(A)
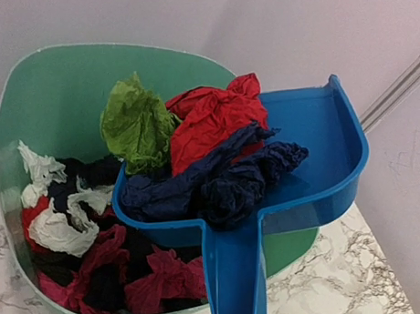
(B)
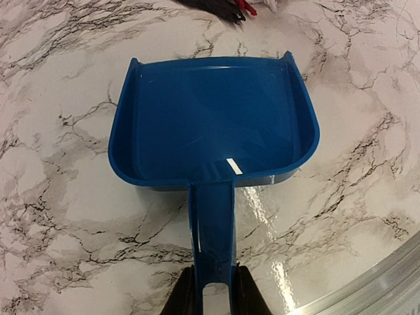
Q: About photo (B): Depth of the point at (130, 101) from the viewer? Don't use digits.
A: Fourteen centimetres
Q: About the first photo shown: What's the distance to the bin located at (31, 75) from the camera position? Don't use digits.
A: Twenty centimetres
